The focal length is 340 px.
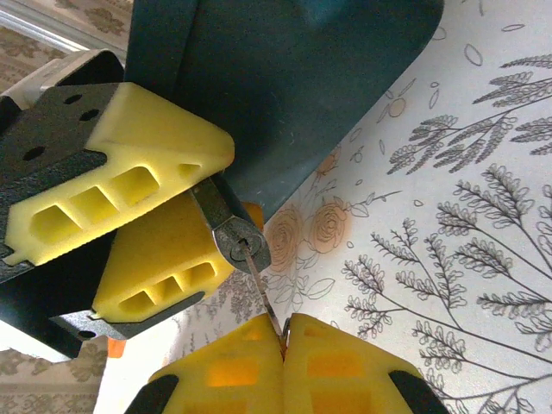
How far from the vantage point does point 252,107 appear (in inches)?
4.33

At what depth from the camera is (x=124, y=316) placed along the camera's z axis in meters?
0.117

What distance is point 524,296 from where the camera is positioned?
0.302 feet

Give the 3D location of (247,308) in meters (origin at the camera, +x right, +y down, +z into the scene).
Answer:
(-0.020, 0.066, 0.219)

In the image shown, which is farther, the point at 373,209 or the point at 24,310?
the point at 373,209

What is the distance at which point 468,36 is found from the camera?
129mm

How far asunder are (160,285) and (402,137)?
0.114 m

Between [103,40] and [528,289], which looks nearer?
[528,289]

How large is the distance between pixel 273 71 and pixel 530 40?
0.086m

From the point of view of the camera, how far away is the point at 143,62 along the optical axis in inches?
3.89

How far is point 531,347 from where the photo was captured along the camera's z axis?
8.8cm

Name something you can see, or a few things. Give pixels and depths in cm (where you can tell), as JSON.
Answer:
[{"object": "thin key", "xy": [263, 293]}, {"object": "dark blue box", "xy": [293, 86], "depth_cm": 10.3}, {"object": "small silvery padlock", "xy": [235, 237], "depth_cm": 9.7}]

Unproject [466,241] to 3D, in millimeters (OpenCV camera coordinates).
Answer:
(62, 11, 110)

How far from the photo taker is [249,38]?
0.305 ft

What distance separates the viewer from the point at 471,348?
100mm

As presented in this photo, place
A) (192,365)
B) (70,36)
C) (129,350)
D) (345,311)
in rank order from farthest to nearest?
(70,36)
(129,350)
(345,311)
(192,365)

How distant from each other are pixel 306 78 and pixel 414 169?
0.062m

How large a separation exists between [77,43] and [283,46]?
750 mm
